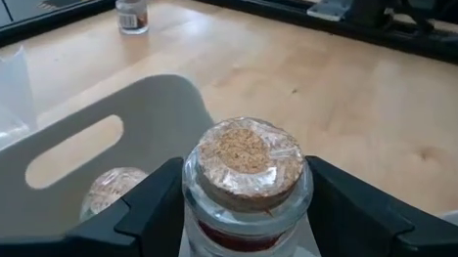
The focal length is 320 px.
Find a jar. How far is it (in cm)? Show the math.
Location: (248, 174)
Edge pixels: (186, 204), (308, 204)
Apparent span = 308 − 186 = 122 px
Real span ≈ 3.4 cm
Distance = focal length × real span ÷ apparent span = 320 × 3.4 ÷ 122 = 8.9 cm
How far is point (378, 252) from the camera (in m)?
0.06
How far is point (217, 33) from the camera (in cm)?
45.4
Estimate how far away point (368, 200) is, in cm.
7.1
